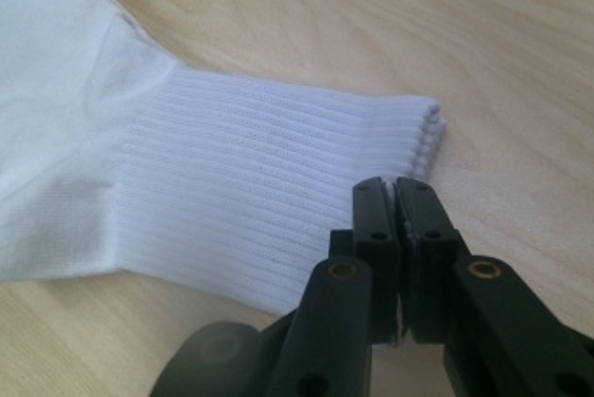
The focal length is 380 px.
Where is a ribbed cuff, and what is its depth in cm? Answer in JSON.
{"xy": [252, 149], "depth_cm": 11.8}
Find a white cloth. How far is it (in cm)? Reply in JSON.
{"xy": [172, 172], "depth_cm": 12.3}
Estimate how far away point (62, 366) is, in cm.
13.2
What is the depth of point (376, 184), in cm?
9.5
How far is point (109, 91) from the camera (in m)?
0.14
